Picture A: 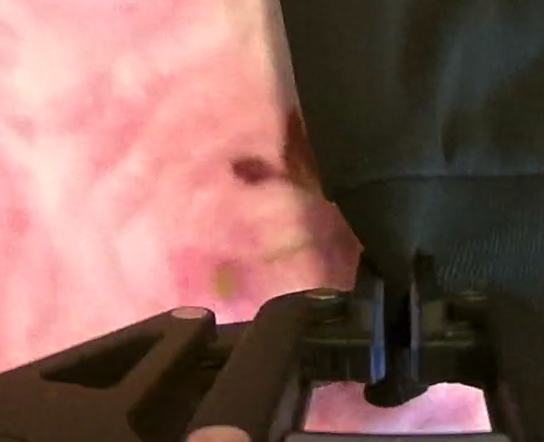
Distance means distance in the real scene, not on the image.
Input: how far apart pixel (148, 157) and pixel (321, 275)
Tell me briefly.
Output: Estimated: 6.7 cm.
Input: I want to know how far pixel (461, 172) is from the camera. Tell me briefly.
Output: Looks like 17.6 cm.
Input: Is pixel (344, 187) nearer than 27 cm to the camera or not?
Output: yes
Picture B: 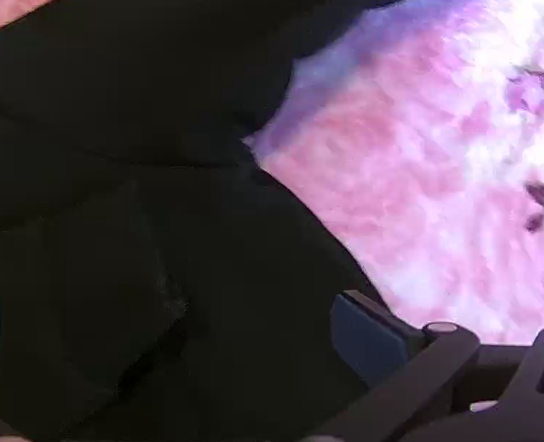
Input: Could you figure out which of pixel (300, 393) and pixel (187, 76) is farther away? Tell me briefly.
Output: Pixel (187, 76) is the farther one.
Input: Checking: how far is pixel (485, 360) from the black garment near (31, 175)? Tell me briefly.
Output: Looks like 22.8 cm.
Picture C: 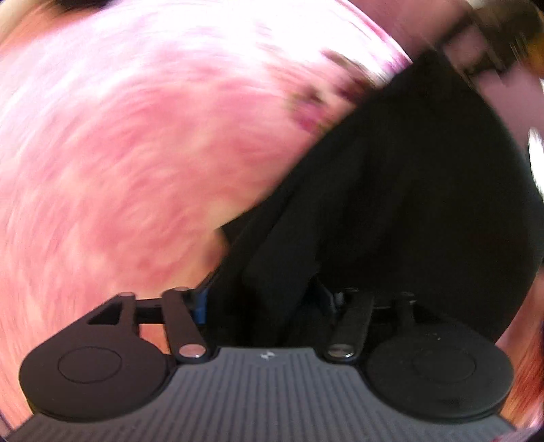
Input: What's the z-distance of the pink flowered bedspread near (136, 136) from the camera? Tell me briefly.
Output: Looks like 21.4 cm.
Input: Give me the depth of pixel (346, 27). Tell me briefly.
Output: The camera is 23.0 cm from pixel (346, 27).
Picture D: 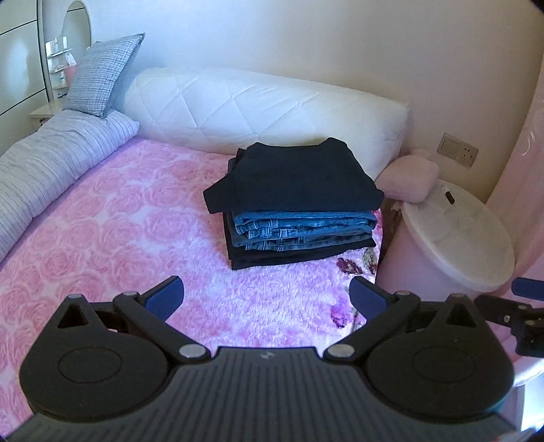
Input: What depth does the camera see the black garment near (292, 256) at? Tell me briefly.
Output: 54.7 cm from the camera.
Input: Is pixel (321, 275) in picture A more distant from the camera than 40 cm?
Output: no
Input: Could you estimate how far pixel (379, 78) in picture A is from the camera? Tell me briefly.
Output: Roughly 17.7 cm.
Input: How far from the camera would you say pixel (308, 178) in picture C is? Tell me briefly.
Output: Estimated at 16.8 cm.
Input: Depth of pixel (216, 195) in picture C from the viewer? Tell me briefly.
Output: I'd say 20.9 cm.
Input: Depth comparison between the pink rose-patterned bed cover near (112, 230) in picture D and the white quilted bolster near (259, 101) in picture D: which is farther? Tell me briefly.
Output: It's the white quilted bolster.
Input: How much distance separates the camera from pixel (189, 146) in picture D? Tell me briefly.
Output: About 87.2 cm from the camera.
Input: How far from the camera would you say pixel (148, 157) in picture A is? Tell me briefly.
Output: Roughly 19.5 cm.
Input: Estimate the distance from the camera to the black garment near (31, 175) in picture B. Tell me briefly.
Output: The depth is 24.8 cm.
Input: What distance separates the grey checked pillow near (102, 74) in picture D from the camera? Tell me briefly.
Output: It's roughly 74.4 cm from the lens.
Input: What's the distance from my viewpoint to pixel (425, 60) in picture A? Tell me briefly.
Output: Close to 17.8 cm.
